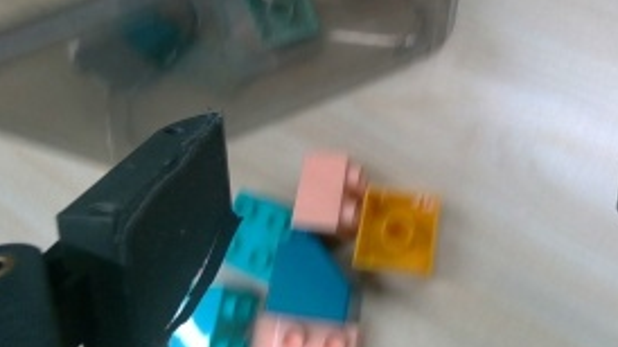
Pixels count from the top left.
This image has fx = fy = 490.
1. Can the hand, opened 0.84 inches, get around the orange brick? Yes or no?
no
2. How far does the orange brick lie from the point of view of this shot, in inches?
8.0
